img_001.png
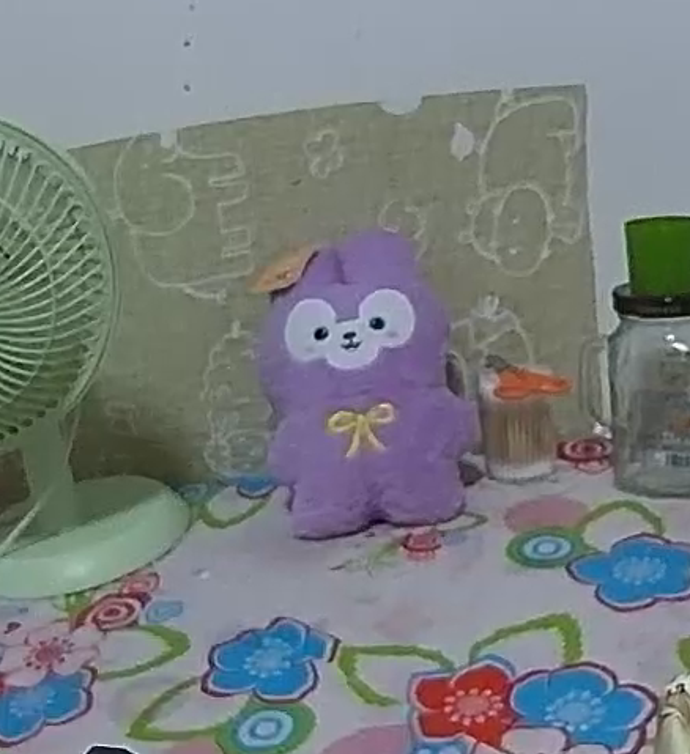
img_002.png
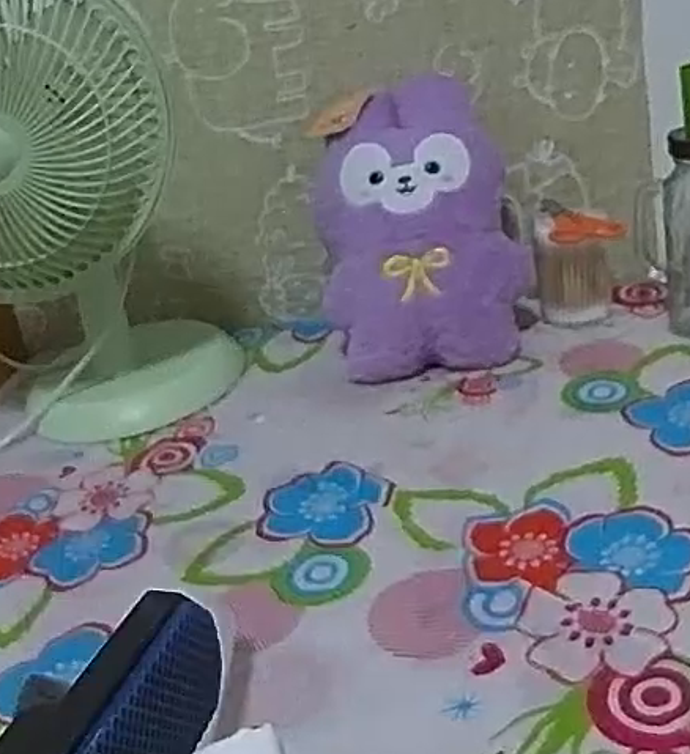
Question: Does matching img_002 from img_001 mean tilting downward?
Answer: yes

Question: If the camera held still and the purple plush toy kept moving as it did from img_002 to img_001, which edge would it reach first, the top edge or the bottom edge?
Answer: the bottom edge

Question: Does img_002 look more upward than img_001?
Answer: no

